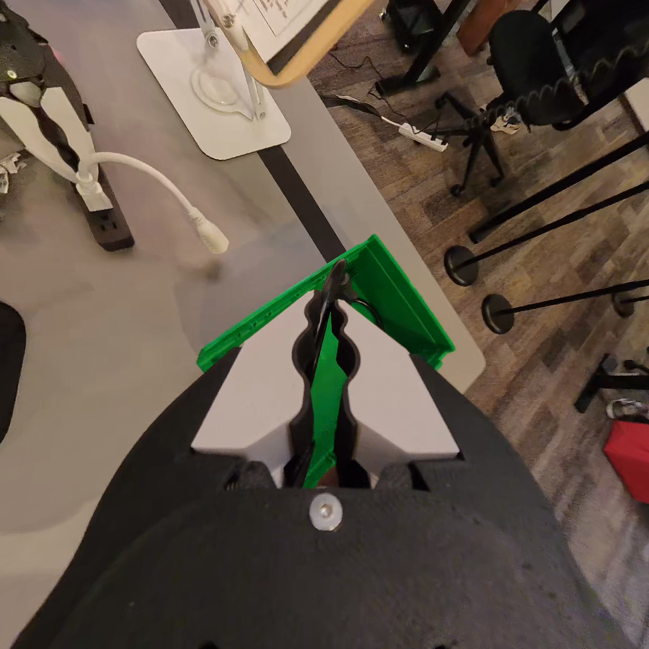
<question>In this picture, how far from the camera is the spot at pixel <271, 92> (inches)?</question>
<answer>19 in.</answer>
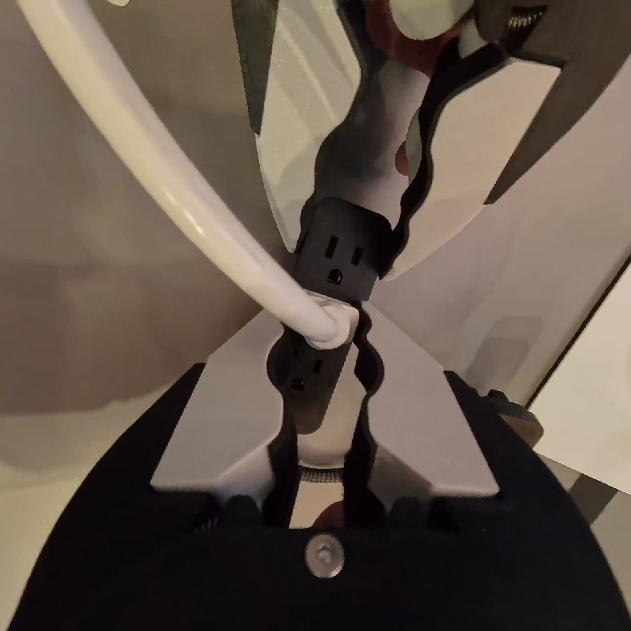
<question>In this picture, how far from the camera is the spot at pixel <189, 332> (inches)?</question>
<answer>7 in.</answer>
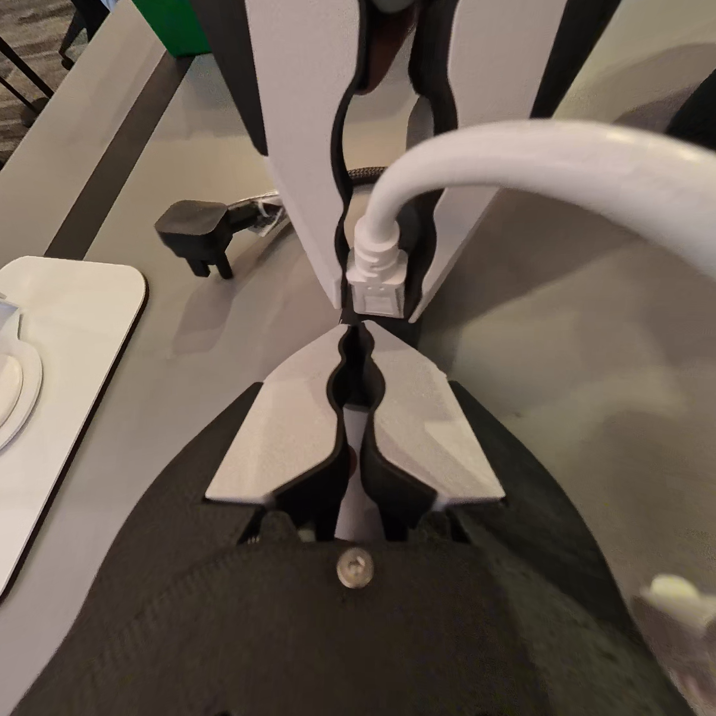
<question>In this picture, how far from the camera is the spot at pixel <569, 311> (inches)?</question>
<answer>6 in.</answer>
